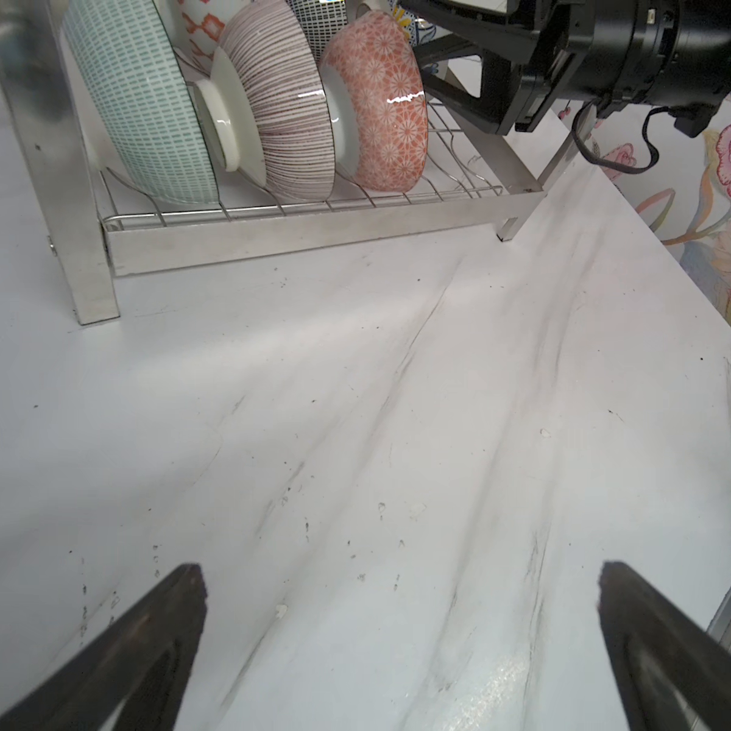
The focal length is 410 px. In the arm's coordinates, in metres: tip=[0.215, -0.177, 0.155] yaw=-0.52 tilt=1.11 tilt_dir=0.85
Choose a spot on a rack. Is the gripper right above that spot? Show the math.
Rack: at (119, 234)
Where the gripper would land: (286, 628)
Gap right in the picture: about -0.114 m
Gap up in the picture: about 0.145 m
Picture right, in the arm's axes = (cos(yaw), sin(yaw)) = (cos(-0.52), sin(-0.52)) = (0.868, -0.497)
Picture up, in the arm's axes = (-sin(yaw), cos(yaw)) = (0.497, 0.868)
Move = gap right * picture right + gap up * picture up = -0.114 * (0.868, -0.497) + 0.145 * (0.497, 0.868) = (-0.027, 0.183) m
Target = tip + move = (0.215, -0.177) + (-0.027, 0.183) = (0.188, 0.006) m
Length of the move = sqrt((-0.027)^2 + 0.183^2) = 0.185 m
Lined up (within 0.02 m)? 0.185 >= 0.02, so no
